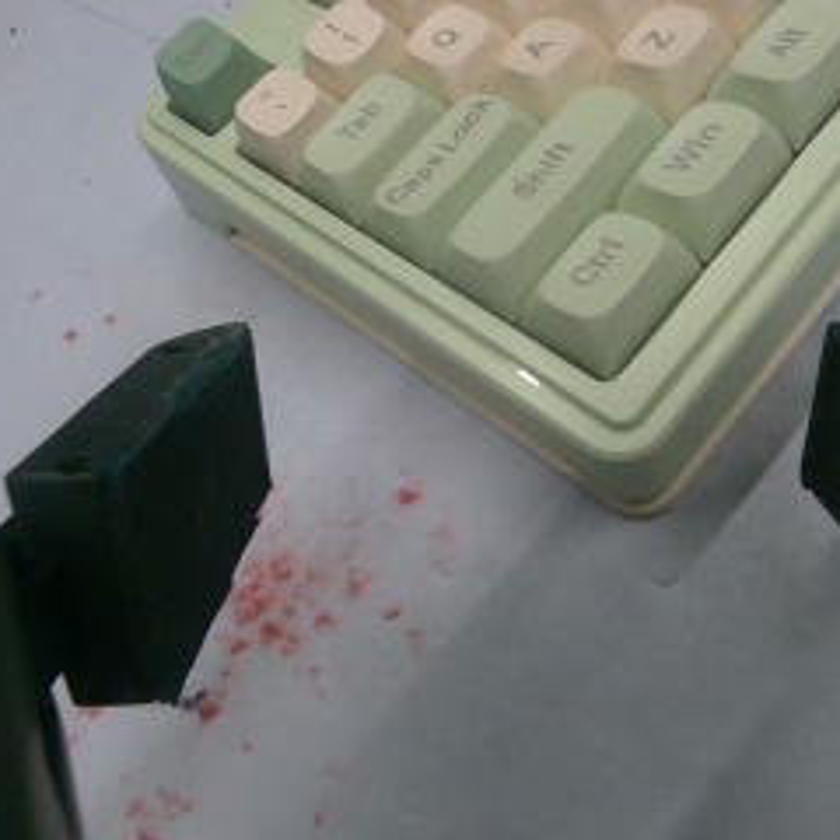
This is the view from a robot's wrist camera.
Edge to edge, the Ctrl key at (603, 299) spans 0.9 in.
Relative to the camera, the keyboard at (575, 187) sits at a depth of 4.6 in.
